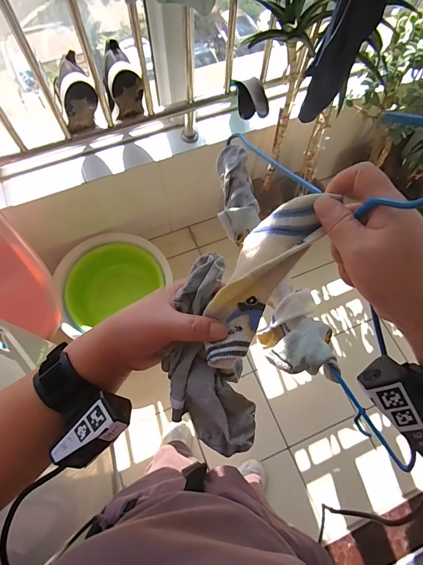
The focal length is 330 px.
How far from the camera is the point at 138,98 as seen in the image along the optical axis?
95.0cm

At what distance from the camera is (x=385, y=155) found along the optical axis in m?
1.328

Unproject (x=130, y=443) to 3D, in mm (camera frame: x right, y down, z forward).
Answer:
(-307, 609, 1242)

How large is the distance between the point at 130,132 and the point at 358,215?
3.576ft

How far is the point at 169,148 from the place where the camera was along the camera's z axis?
1154 millimetres

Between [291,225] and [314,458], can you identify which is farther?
[314,458]

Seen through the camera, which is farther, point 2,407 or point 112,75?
point 112,75

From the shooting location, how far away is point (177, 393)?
0.284 metres

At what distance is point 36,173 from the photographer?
3.595ft

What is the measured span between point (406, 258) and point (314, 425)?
1.263 metres

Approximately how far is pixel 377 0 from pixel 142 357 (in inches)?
24.35

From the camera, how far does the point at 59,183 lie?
109.8cm

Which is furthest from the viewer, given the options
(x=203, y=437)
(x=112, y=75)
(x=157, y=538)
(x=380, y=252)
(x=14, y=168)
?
(x=14, y=168)

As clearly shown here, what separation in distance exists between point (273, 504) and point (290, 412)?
12.54 inches

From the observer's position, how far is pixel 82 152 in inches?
44.11

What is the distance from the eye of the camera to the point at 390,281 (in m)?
0.206

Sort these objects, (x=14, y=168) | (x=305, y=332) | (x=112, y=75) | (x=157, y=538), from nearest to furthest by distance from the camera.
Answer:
1. (x=157, y=538)
2. (x=305, y=332)
3. (x=112, y=75)
4. (x=14, y=168)

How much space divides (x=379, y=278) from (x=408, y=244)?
2.6 cm

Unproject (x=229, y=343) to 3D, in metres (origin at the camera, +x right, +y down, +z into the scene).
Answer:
(0.014, 0.050, 0.266)

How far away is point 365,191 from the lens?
0.757 feet

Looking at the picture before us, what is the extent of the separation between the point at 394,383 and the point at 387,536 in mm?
1337

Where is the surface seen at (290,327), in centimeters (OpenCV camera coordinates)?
(9.3, 5.3, 38.5)

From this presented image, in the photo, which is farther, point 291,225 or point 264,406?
point 264,406
